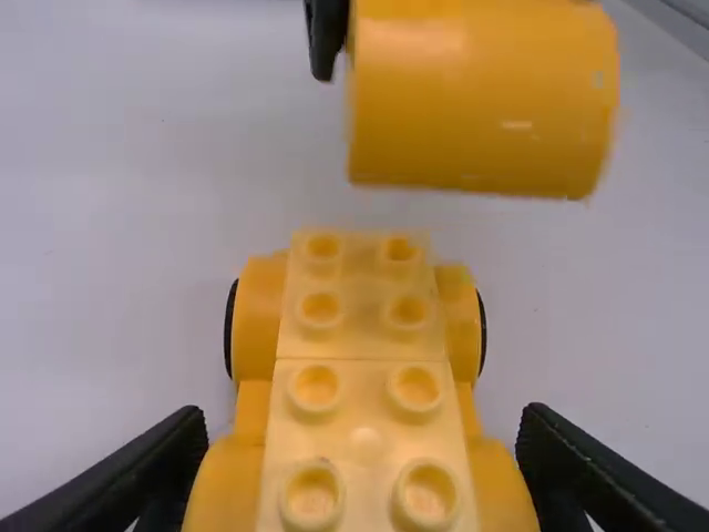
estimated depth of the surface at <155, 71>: 9.5 inches
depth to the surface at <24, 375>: 4.5 inches
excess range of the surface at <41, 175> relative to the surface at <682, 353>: 1.4 inches
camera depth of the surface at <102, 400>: 4.4 inches
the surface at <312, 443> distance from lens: 2.7 inches
